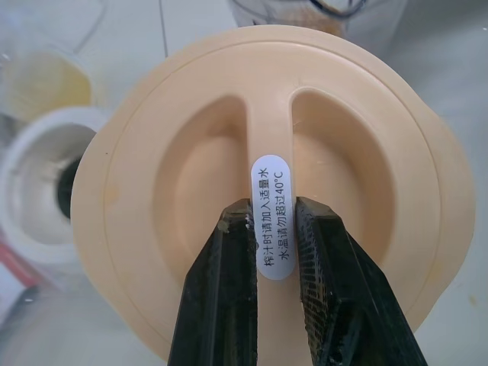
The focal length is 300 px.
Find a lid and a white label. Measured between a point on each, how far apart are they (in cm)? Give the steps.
Lid: at (297, 94), depth ~ 11.1 cm
White label: at (270, 171), depth ~ 10.1 cm
Offset across the image ~ 3.1 cm
Depth offset = 11.1 - 10.1 = 1.0 cm
Straight-line distance = sqrt(offset across the image**2 + depth offset**2) = sqrt(3.1**2 + 1.0**2) = 3.3 cm
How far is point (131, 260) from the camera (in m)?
0.10
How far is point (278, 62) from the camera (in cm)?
11.3
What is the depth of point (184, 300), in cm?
6.2
